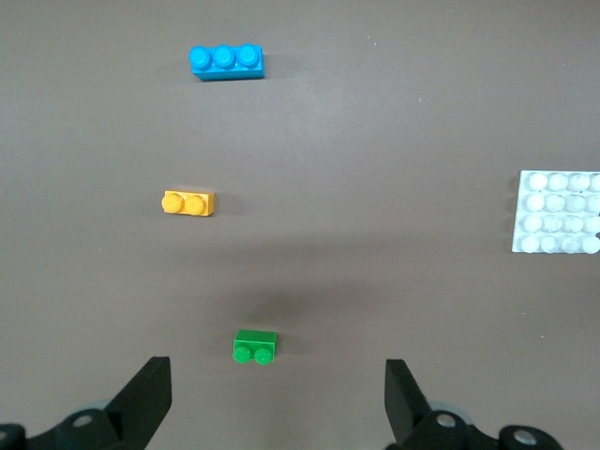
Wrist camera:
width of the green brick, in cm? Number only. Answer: 4.7
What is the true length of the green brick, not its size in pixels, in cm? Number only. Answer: 6.6
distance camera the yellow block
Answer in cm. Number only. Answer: 50.7
